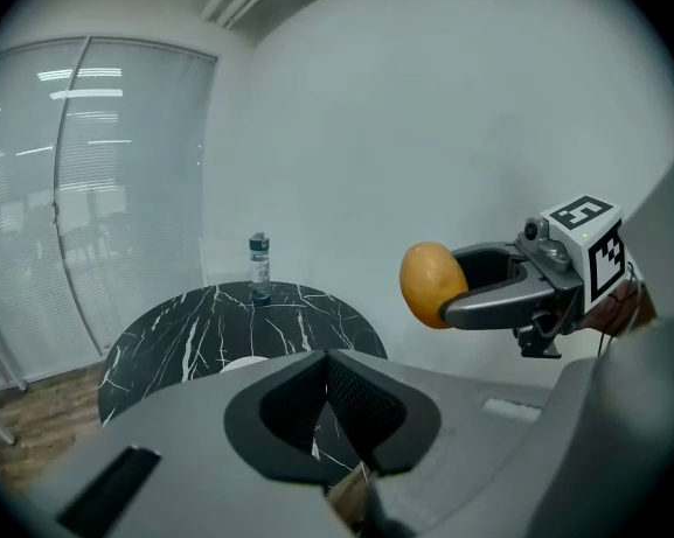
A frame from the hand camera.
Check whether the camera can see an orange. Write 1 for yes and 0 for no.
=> 1
